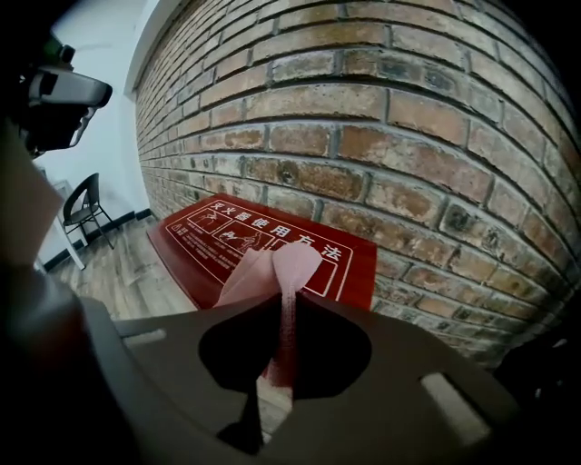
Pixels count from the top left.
Prompt: pixel <390, 137> or pixel <325, 212> nearer to camera
Reply in plain English.
Response: That's pixel <390, 137>.

Prompt: Quick check: how far is pixel <390, 137> from pixel <325, 212>? Reply in plain English.
Response: Estimated: 148 mm.

Prompt: Based on this photo, what's the distance between pixel <248, 141> and pixel <291, 233>? Reply in plain English.
Response: Roughly 207 mm.

Prompt: Not the pixel distance, the real one: how far is pixel <368, 226> from pixel <338, 166>? Reply in plain English.
Response: Straight line: 104 mm.

Prompt: For this image, determine the depth of pixel <248, 141>. Reply in plain English.
Response: I'd estimate 240 mm.

Prompt: Please report the distance between the lens and pixel <291, 233>. Reply in plain English.
Response: It's roughly 192 mm from the lens.

Prompt: Pixel <257, 123> is how far from the camera? Reply in plain English.
Response: 214 mm or so.

